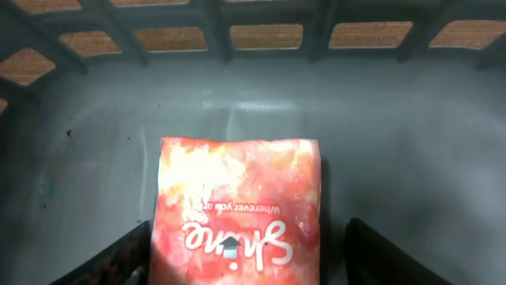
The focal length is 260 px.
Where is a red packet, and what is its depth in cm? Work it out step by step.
Pixel: (236, 229)
Edge pixels: (156, 211), (318, 213)
Size in pixels = √((318 - 156)² + (213 - 211)²) = 162 px
Actual size ≈ 5.3 cm
Distance = focal length × actual size / size in pixels = 260 × 5.3 / 162 = 8.5 cm
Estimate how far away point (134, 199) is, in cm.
10.6
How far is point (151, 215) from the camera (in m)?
0.103
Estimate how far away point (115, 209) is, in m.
0.106
